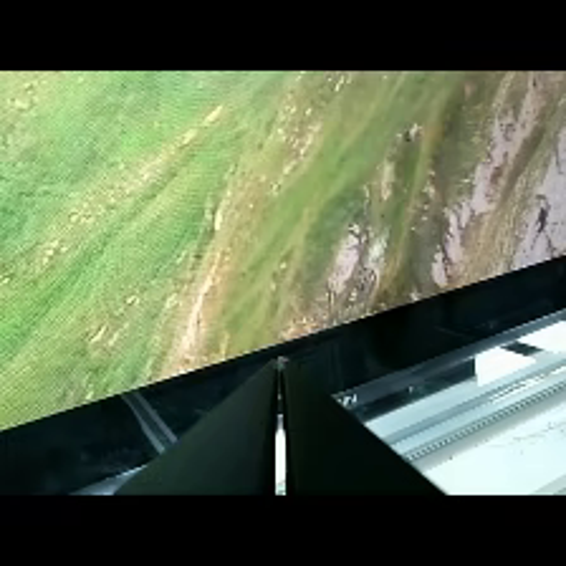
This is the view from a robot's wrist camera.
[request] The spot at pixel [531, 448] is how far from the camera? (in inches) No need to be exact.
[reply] The camera is 17 in from the spot at pixel [531, 448].
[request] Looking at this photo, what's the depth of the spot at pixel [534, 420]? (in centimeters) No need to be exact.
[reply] Estimated at 43 cm.
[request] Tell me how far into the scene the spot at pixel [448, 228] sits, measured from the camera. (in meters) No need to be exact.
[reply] Somewhere near 0.37 m.
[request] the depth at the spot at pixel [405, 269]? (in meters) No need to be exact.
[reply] Approximately 0.36 m.
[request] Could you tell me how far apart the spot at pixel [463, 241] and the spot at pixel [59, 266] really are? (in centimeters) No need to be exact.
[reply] Somewhere around 24 cm.
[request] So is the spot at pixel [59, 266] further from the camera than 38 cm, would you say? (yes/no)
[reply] no
